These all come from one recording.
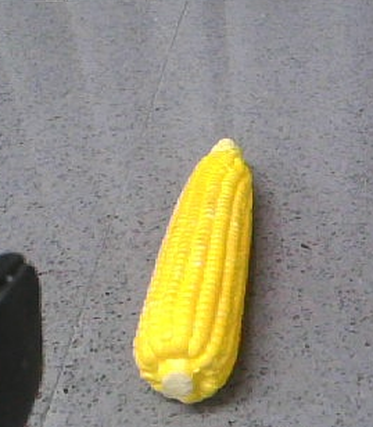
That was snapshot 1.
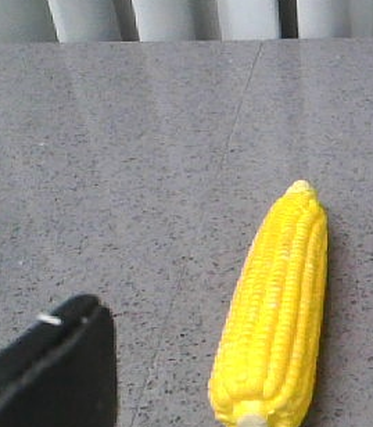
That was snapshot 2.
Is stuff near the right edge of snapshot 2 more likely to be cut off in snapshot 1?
No
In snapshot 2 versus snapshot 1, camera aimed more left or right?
Left
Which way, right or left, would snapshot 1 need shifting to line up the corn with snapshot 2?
Right
